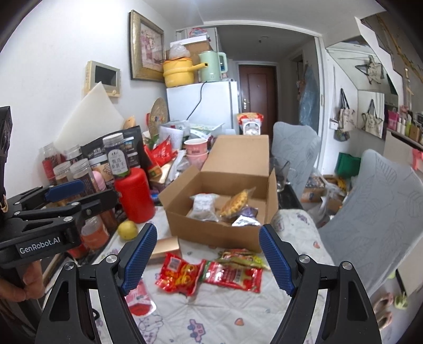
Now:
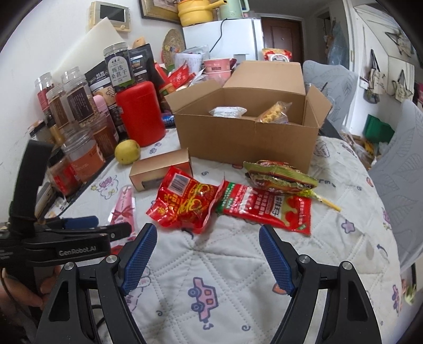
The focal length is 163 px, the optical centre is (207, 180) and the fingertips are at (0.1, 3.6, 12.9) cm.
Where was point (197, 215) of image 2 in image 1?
[188, 286]
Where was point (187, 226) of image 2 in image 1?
[182, 290]
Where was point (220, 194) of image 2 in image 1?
[201, 270]
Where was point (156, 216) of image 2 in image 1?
[161, 285]
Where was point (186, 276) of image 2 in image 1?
[184, 319]
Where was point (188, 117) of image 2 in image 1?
[176, 216]
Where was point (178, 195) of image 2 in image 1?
[174, 271]
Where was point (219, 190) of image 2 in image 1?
[201, 268]
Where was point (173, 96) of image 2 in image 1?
[163, 193]
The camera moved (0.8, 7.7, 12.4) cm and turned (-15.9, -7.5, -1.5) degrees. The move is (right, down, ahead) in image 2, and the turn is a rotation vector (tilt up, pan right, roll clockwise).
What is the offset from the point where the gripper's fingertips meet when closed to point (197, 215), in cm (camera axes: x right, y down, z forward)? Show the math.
In image 1: (188, 286)
Lens distortion: too large to triangulate
Depth by eye ~ 17.4 cm
Right of the camera = (x - centre x) * depth / focal length = (197 - 207) * 17.4 / 163 = -1.1 cm
Down from the camera = (y - centre y) * depth / focal length = (215 - 180) * 17.4 / 163 = 3.7 cm
From the fingertips = (right, down, depth) - fingertips = (-1.1, 3.7, 17.4) - (0.1, 3.6, 12.9) = (-1.2, 0.1, 4.5) cm
Between the fingers? no
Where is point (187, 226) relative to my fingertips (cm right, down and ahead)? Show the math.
In image 1: (182, 290)
Lens distortion: too large to triangulate
Depth by eye ~ 18.5 cm
Right of the camera ~ -2.4 cm
Down from the camera ~ 5.3 cm
From the fingertips = (right, down, depth) - fingertips = (-2.4, 5.3, 18.5) - (0.1, 3.6, 12.9) = (-2.5, 1.7, 5.6) cm
Between the fingers? no
